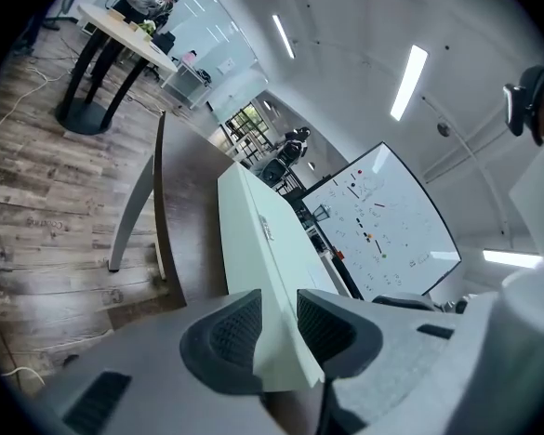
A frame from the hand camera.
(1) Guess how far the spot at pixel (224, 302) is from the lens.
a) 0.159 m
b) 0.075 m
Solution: b) 0.075 m
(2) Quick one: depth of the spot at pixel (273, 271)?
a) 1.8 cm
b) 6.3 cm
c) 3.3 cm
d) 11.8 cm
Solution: d) 11.8 cm
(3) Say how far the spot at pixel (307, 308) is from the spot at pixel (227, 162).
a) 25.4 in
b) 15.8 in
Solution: b) 15.8 in
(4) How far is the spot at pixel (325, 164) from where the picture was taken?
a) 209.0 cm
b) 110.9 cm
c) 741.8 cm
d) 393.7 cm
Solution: d) 393.7 cm
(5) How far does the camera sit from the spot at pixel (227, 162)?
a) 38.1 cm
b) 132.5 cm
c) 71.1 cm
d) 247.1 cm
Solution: a) 38.1 cm
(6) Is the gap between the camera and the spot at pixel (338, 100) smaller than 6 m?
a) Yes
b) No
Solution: a) Yes
